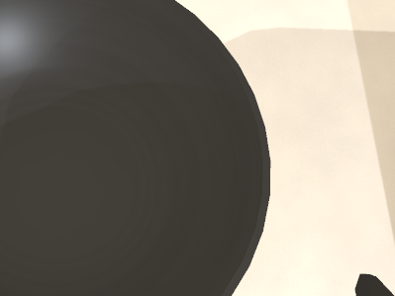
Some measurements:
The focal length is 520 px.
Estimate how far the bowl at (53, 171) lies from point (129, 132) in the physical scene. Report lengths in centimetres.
approximately 3.7 cm
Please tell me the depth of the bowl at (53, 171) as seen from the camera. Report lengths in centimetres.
approximately 21.7 cm
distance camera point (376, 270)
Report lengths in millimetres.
approximately 243 mm
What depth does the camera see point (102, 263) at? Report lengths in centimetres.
approximately 20.9 cm
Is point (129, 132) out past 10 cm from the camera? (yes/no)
yes
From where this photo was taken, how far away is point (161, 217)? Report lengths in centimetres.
approximately 21.8 cm
